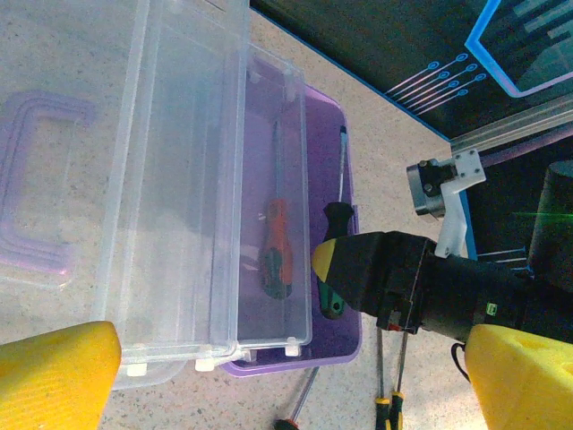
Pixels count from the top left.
Would the purple handle at [12, 179] need to be moved right to sit directly in line with the unmoving gripper?
=> Yes.
Would the fingertips undershoot the level of the purple handle at [12, 179] were the gripper moved 70 millimeters forward along its axis?
=> Yes.
The purple handle at [12, 179] is the target. Which way does the case at [344, 351] have to move in the image to reach it, right or left?
=> left
Quick one: in the image, is the purple handle at [12, 179] down or up from the case at [344, 351]?
=> up
